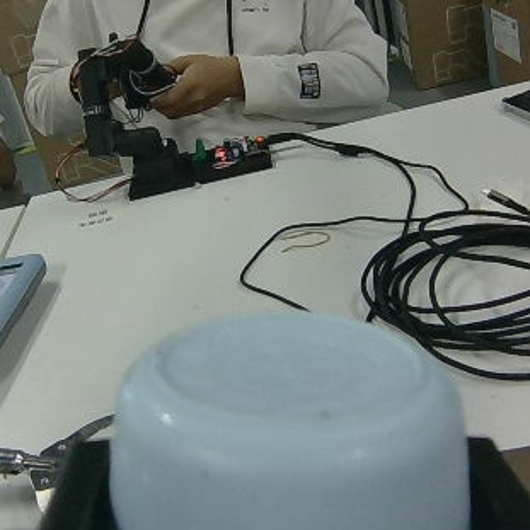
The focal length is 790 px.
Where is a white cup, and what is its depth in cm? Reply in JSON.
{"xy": [292, 447], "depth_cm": 10.7}
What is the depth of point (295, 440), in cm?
10.7
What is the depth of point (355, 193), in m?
0.926
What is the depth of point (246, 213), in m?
0.948
